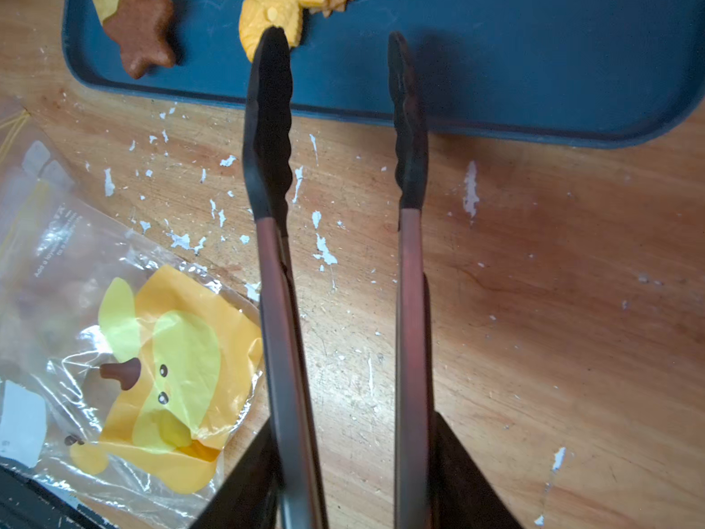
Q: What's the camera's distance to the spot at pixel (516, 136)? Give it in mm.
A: 146 millimeters.
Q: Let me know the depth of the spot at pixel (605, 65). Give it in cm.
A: 14.4 centimeters.
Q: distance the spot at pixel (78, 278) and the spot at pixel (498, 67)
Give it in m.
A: 0.312 meters.
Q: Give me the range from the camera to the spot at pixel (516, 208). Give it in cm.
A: 16.0 centimeters.
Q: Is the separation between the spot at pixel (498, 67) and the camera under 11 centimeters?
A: No.
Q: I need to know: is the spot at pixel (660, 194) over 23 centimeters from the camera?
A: No.
